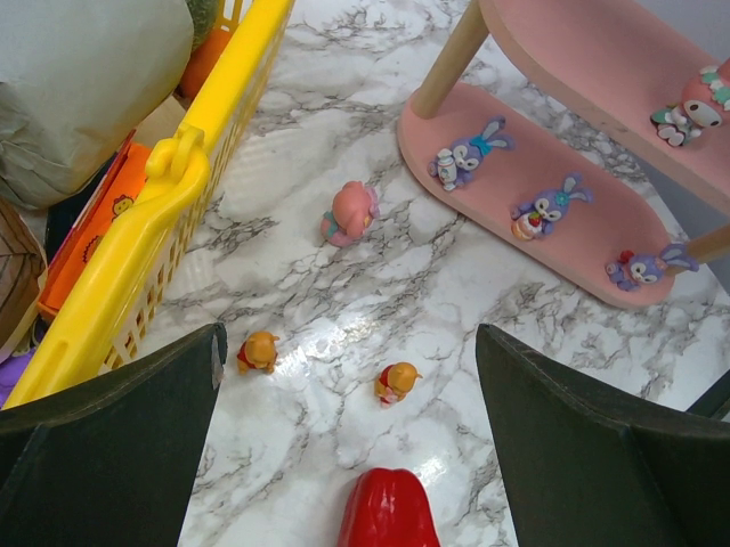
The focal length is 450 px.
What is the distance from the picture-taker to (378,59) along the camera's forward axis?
56.0 cm

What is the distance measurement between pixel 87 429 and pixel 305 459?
309mm

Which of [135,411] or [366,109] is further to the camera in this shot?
[366,109]

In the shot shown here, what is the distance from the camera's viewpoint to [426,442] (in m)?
0.401

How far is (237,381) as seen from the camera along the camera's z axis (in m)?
0.367

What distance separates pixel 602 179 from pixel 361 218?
0.366 m

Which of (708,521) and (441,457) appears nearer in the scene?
(708,521)

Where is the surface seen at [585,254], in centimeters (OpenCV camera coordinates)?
(25.3, -2.8, 51.6)

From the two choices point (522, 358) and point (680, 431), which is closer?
point (680, 431)

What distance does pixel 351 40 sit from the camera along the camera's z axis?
21.94 inches

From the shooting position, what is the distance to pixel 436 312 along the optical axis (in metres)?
0.454

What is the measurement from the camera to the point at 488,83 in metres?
0.617

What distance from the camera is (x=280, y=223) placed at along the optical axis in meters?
0.431

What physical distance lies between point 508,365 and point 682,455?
64mm

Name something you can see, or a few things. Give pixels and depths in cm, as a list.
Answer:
- pink toy (348, 213): 40.1 cm

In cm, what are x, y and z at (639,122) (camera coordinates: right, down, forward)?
(21.6, -12.4, 35.1)

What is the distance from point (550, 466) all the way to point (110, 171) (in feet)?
0.795

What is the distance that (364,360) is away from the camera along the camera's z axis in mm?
410
